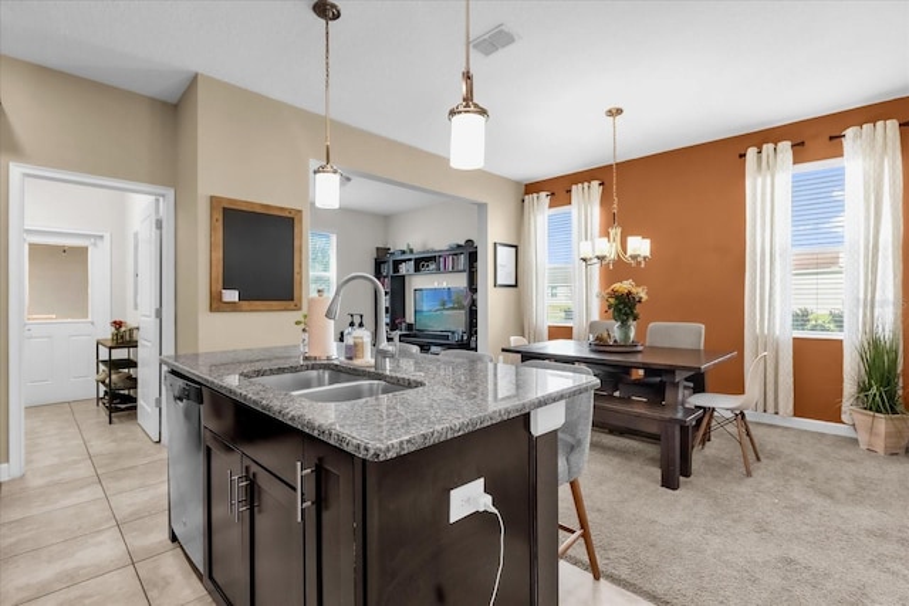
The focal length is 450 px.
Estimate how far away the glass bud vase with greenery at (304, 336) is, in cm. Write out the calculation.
Edge pixels: (302, 313), (304, 356)
True size ≈ 20.2 cm
Size in pixels = sqrt((304 - 302)^2 + (356 - 313)^2) = 43 px
Distance = focal length * true size / size in pixels = 450 * 20.2 / 43 = 211.4 cm
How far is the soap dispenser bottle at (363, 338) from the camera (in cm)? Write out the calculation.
Edge pixels: (362, 315), (362, 361)
True size ≈ 19.5 cm
Size in pixels = 361 - 315 = 46 px
Distance = focal length * true size / size in pixels = 450 * 19.5 / 46 = 190.8 cm
